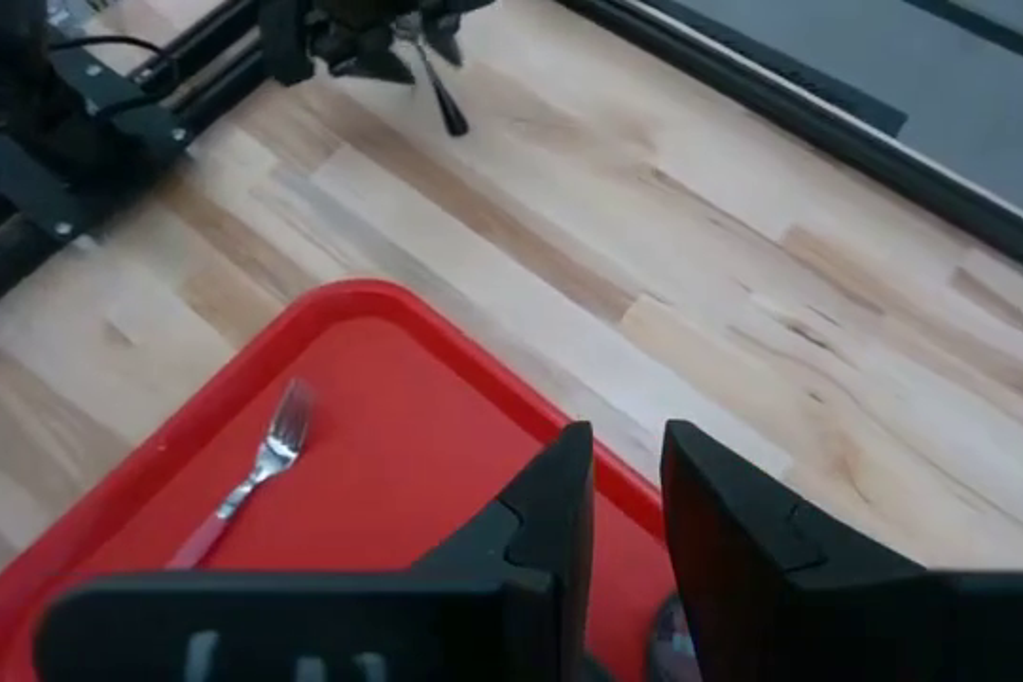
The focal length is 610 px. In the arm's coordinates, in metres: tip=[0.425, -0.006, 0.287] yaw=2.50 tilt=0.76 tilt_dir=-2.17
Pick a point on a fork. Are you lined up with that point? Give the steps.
Fork: at (283, 444)
Where the gripper would land if lowered vertically: (610, 558)
Gap right in the image ≈ -0.216 m
Gap up in the image ≈ 0.069 m
Image right, in the arm's axes = (cos(yaw), sin(yaw)) = (cos(2.50), sin(2.50)) = (-0.801, 0.598)
Image up, in the arm's axes = (-sin(yaw), cos(yaw)) = (-0.598, -0.801)
Move = gap right * image right + gap up * image up = -0.216 * (-0.801, 0.598) + 0.069 * (-0.598, -0.801) = (0.132, -0.184) m
Goal = tip + move = (0.425, -0.006) + (0.132, -0.184) = (0.557, -0.190) m
Distance to move = sqrt(0.132^2 + (-0.184)^2) = 0.226 m
Lined up (within 0.02 m)? 0.226 >= 0.02, so no
